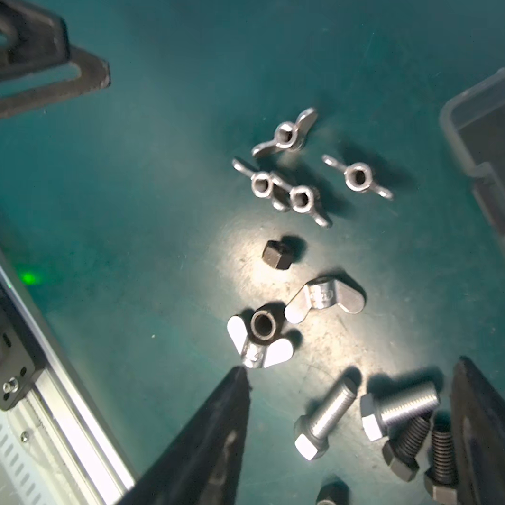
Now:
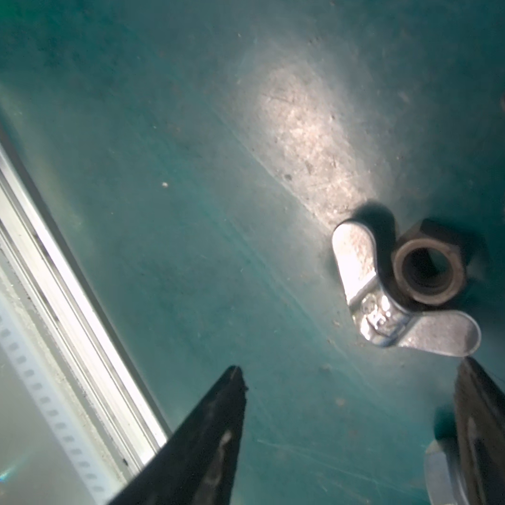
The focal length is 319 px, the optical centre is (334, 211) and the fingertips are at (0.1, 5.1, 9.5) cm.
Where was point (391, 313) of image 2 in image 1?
[256, 350]
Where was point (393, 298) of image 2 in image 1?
[255, 343]
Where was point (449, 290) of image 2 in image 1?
[273, 329]
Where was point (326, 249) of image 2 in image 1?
[229, 335]
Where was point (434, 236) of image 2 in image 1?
[260, 309]
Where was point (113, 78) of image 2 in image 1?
[124, 291]
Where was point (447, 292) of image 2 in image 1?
[271, 330]
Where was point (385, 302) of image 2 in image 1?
[252, 346]
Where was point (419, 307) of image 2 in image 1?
[265, 342]
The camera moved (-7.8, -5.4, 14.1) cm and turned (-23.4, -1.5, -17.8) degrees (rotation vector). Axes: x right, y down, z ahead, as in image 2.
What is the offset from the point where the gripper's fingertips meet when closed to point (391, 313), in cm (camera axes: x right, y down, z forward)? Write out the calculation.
Same point in image 1: (256, 350)
Lens distortion: small
With the camera's turn undone = (256, 350) rotated by (23.4, 1.5, 17.8) degrees = (253, 187)
Disparity in x = 253 - 391 = -138 px
Pixels from centre = 253 - 334 = -81 px
Depth = (focal length × move right - pixels from centre × move ahead) / disparity = (319 × (-7.8) - (-81) × 14.1) / (-138) = (-2488.2 - (-1142.1)) / (-138) = -1346.1 / (-138) = 9.8 cm
Right of the camera ≈ 1.7 cm
Down from the camera ≈ 2.9 cm
Offset = (right, down, depth) - fingertips = (1.7, 2.9, 9.8) - (0.1, 5.1, 9.5) = (1.6, -2.2, 0.3) cm
Between the fingers? maybe
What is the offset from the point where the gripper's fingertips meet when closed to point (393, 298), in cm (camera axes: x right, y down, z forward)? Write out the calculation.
Same point in image 1: (255, 343)
Lens distortion: small
With the camera's turn undone = (255, 343) rotated by (23.4, 1.5, 17.8) degrees = (254, 181)
Disparity in x = 254 - 393 = -139 px
Pixels from centre = 254 - 334 = -80 px
Depth = (focal length × move right - pixels from centre × move ahead) / disparity = (319 × (-7.8) - (-80) × 14.1) / (-139) = (-2488.2 - (-1128)) / (-139) = -1360.2 / (-139) = 9.8 cm
Right of the camera ≈ 1.8 cm
Down from the camera ≈ 2.5 cm
Offset = (right, down, depth) - fingertips = (1.8, 2.5, 9.8) - (0.1, 5.1, 9.5) = (1.7, -2.6, 0.3) cm
Between the fingers? no
